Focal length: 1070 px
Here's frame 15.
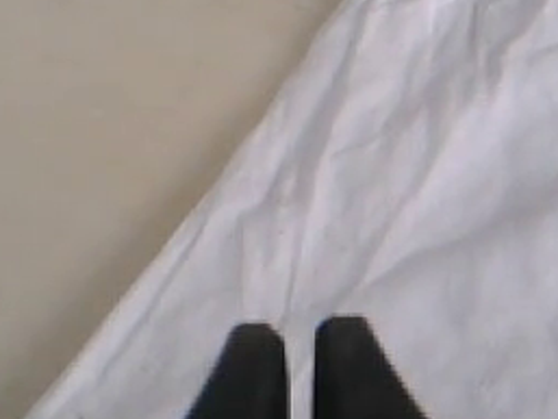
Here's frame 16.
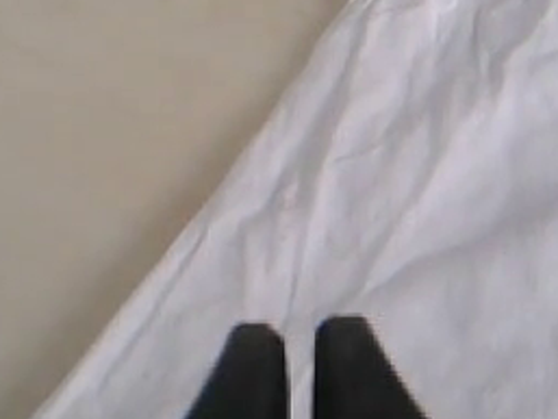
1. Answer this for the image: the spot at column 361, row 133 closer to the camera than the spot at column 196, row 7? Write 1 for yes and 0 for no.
1
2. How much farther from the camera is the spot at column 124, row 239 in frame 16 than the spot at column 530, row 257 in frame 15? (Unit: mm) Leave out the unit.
87
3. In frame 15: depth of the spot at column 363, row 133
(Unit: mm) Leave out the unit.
445
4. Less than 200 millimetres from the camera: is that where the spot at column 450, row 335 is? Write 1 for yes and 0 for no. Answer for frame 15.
0
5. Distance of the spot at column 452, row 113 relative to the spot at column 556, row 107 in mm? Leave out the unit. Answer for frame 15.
42
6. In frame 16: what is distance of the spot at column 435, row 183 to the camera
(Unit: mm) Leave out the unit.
421
